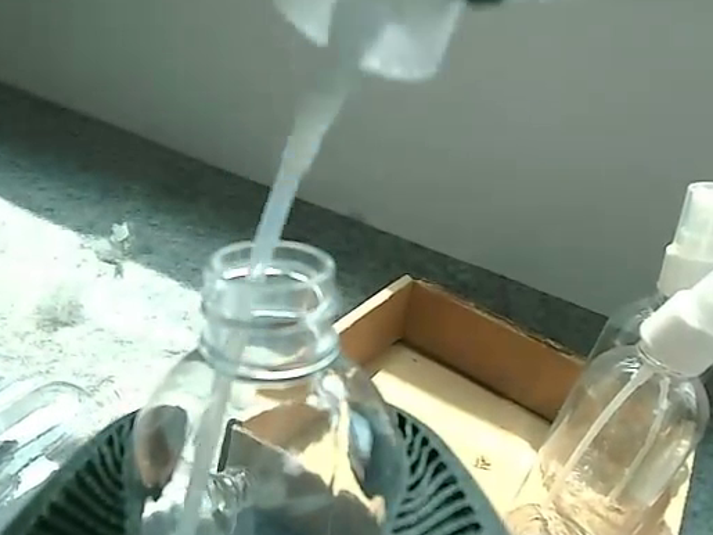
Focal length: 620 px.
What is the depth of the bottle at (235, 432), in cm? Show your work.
Physical size ≈ 4.4 cm
Endpoints: (134, 435), (394, 428)
Size in the image = √((394 - 134)² + (435 - 428)²) = 260 px
Depth = focal length × physical size / size in the image = 620 × 4.4 / 260 = 10.5 cm
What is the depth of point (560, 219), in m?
0.42
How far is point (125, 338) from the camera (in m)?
0.33
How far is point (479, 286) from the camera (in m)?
0.44
